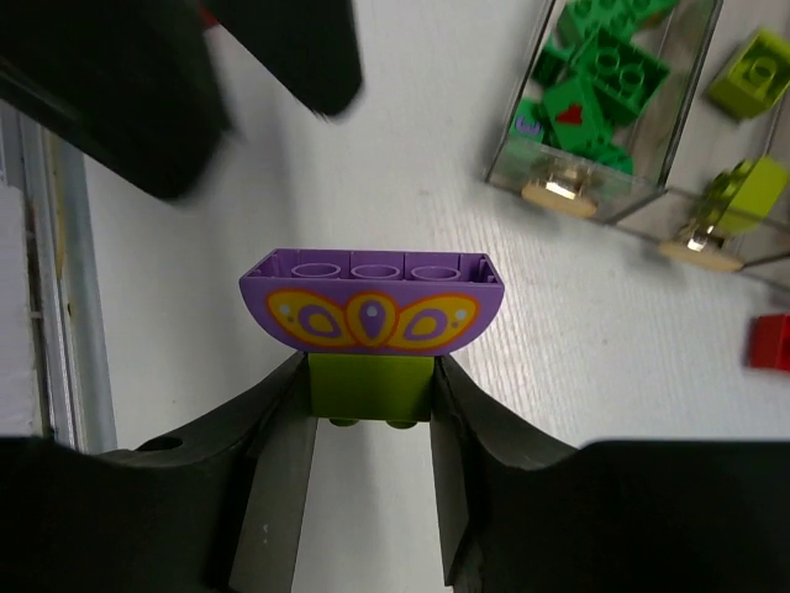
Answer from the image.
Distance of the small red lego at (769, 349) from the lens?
From the viewpoint of this photo, the small red lego at (769, 349) is 26.6cm away.
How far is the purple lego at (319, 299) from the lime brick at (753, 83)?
The distance from the purple lego at (319, 299) to the lime brick at (753, 83) is 30.5cm.
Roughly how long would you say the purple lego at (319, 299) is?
Measured end to end, the purple lego at (319, 299) is approximately 6.1cm.
